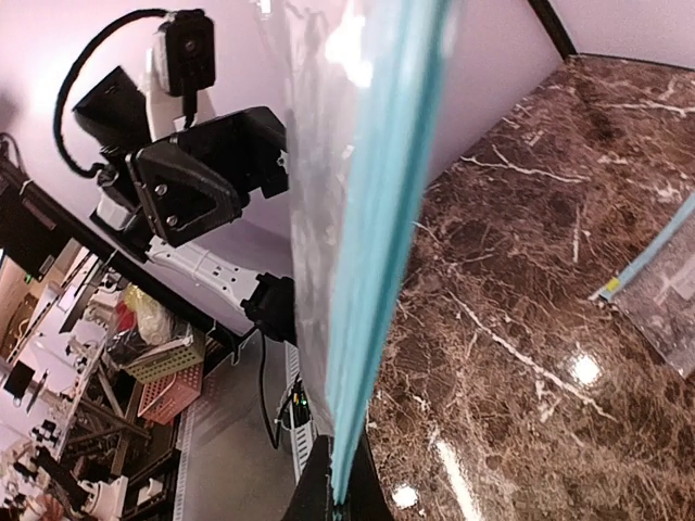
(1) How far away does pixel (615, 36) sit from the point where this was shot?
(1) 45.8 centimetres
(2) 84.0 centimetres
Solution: 1
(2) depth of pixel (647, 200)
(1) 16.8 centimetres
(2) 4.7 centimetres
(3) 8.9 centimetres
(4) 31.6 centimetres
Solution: 4
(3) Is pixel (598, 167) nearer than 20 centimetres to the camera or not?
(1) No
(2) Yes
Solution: 1
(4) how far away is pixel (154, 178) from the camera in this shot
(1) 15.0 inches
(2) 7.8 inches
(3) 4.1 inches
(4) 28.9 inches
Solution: 2
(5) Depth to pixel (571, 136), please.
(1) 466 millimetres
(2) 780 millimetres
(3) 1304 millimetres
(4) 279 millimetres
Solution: 1
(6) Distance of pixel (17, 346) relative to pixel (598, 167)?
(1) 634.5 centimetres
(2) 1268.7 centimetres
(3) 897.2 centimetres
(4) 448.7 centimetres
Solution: 4
